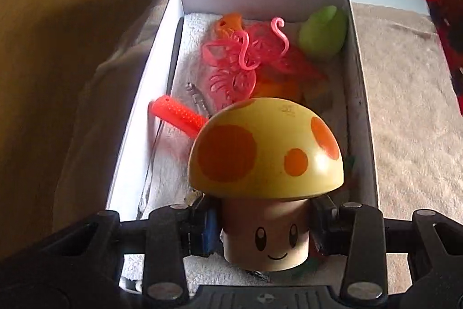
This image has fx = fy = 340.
Question: In this image, is the yellow mushroom toy narrower than 9 cm? (yes/no)
Answer: yes

Question: From the camera, how far is the yellow mushroom toy in centimeters? No need to be exact.
Answer: approximately 11 cm

